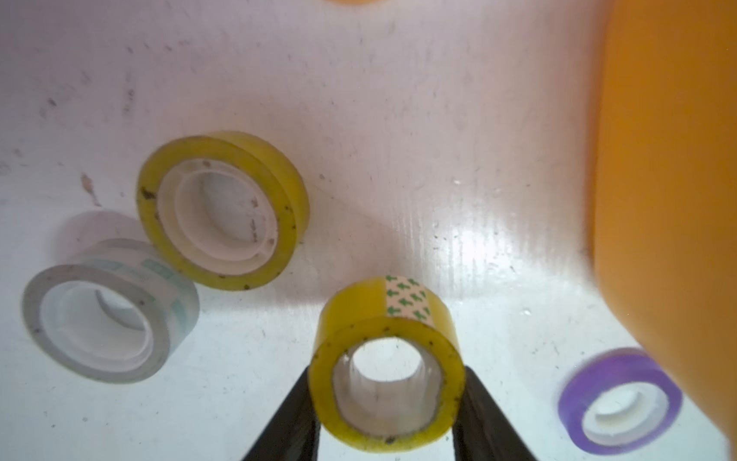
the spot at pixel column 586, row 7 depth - 8.0 cm.
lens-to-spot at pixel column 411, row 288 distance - 9.0 cm.
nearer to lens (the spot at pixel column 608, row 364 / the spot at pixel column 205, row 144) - The spot at pixel column 205, row 144.
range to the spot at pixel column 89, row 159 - 10.2 cm.
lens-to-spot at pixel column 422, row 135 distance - 9.6 cm.
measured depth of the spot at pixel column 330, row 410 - 8.6 cm.
